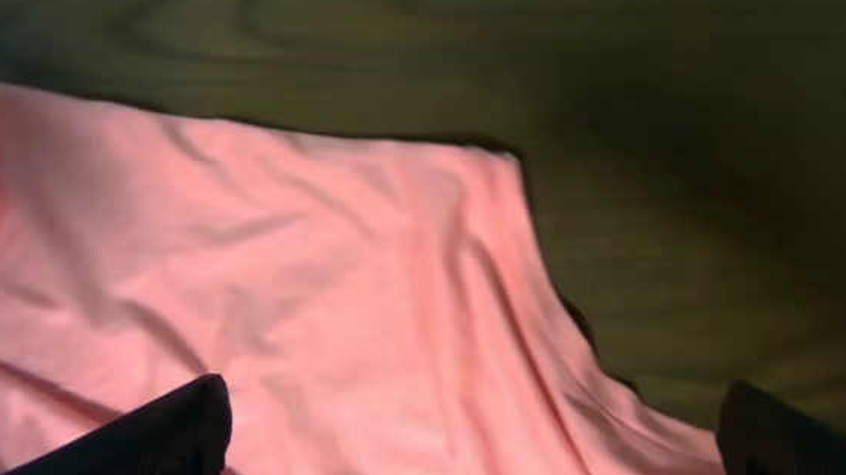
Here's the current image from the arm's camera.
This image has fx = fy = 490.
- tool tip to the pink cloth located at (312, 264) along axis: 7.2 in
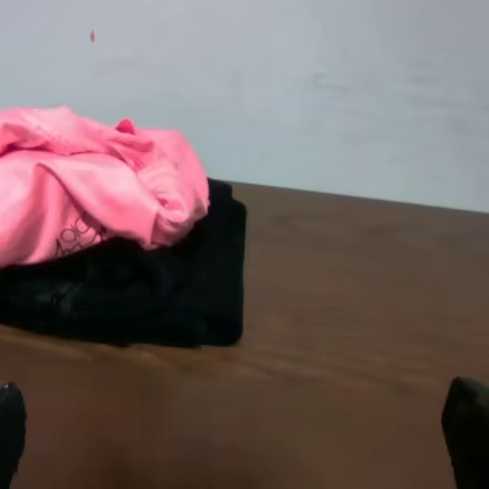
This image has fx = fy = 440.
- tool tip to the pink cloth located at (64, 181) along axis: 7.8 in
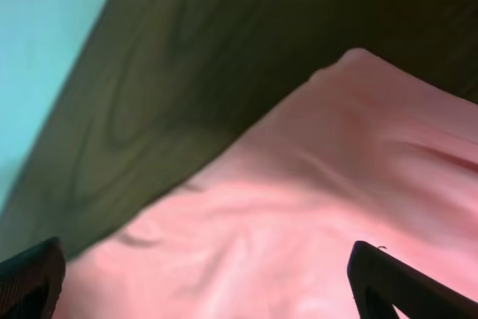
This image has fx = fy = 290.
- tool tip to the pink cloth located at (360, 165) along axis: 2.7 in
